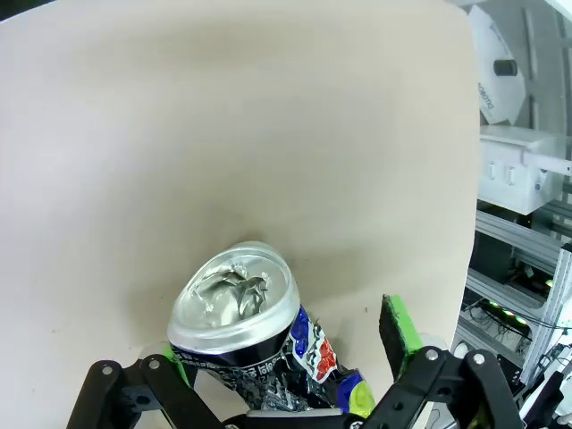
How far off is the point at column 194, row 86 from whoever took this picture?
4.7 in
How far is the point at column 510, row 279 from me, looking through this camera?
43.6 in
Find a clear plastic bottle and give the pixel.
I don't see any clear plastic bottle in this image.
Locate the can with one point.
column 243, row 308
